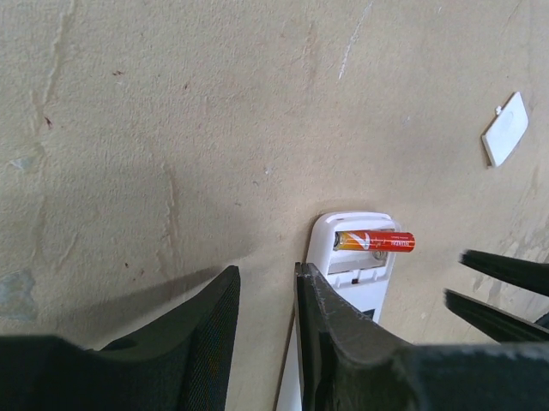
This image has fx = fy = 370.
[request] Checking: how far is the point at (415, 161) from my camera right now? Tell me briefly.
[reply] The point at (415, 161) sits 21 centimetres from the camera.
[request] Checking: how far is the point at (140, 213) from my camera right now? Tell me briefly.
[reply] The point at (140, 213) sits 13 centimetres from the camera.
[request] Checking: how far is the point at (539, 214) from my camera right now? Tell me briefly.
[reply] The point at (539, 214) sits 35 centimetres from the camera.
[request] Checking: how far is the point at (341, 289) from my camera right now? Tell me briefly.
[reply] The point at (341, 289) sits 18 centimetres from the camera.
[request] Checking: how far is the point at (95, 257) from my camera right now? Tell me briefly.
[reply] The point at (95, 257) sits 13 centimetres from the camera.
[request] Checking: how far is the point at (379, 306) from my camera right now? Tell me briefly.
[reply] The point at (379, 306) sits 20 centimetres from the camera.
